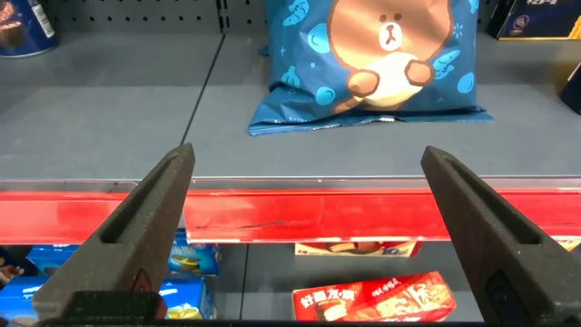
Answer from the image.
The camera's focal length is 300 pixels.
front-most of pixel (296,153), pixel (227,68) - Pixel (296,153).
d_depth(pixel (349,278), the bear-print bag at (381,63)) - 35.6 cm.
camera range to pixel (203,134) - 24.6 cm.
